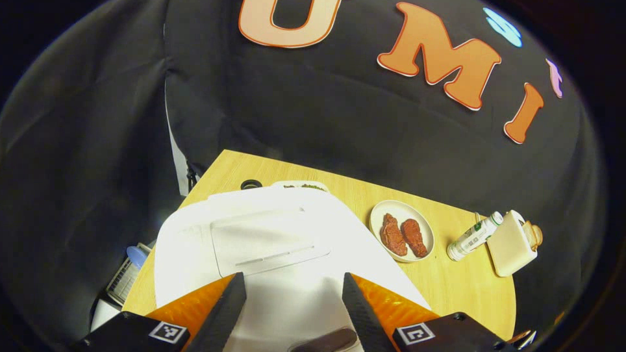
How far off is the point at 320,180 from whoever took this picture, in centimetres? 61.5 centimeters.
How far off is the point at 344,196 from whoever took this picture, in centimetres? 58.6 centimeters.
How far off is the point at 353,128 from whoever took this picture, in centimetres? 55.5 centimeters.
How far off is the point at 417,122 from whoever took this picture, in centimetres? 50.6 centimeters.
